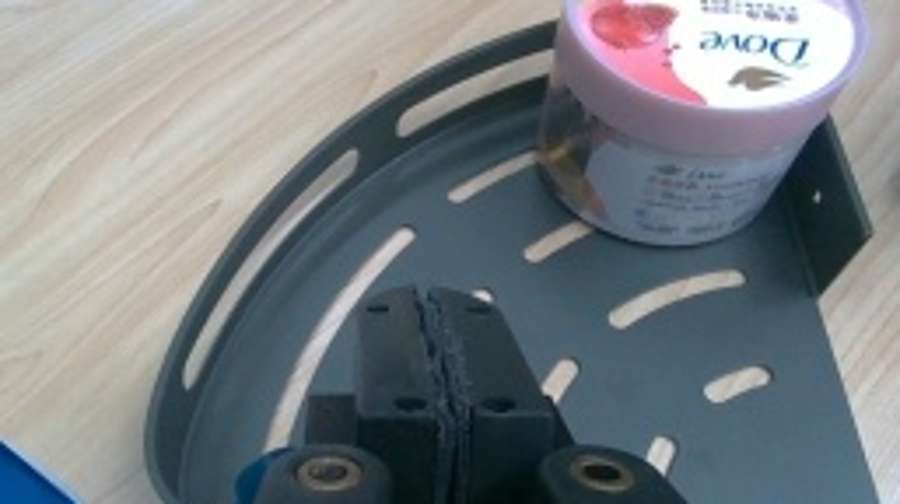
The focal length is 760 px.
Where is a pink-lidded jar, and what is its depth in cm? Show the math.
Location: (691, 82)
Edges: (554, 56), (820, 118)
Apparent size = √((820 − 554)² + (118 − 56)²) = 273 px
True size ≈ 8.6 cm
Depth = focal length × true size / apparent size = 760 × 8.6 / 273 = 23.9 cm
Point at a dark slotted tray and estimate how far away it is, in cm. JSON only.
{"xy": [691, 435], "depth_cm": 25.0}
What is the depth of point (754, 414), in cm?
25.2
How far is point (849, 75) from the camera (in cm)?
23.4
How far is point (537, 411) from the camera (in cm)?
8.3
